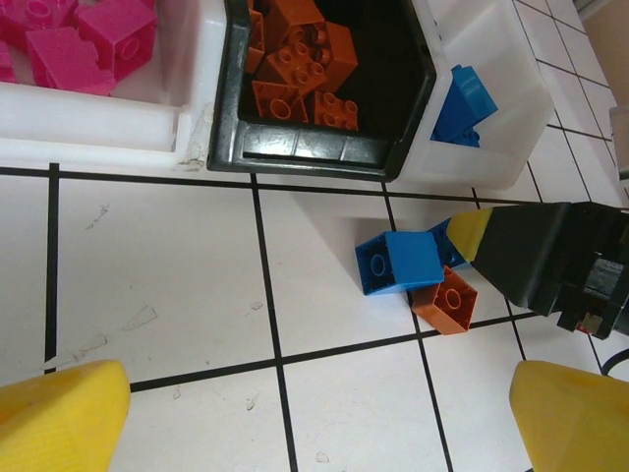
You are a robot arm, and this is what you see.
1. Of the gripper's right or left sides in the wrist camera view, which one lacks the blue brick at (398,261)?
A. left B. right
A
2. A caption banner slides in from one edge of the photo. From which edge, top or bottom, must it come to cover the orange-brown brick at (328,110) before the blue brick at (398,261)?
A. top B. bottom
A
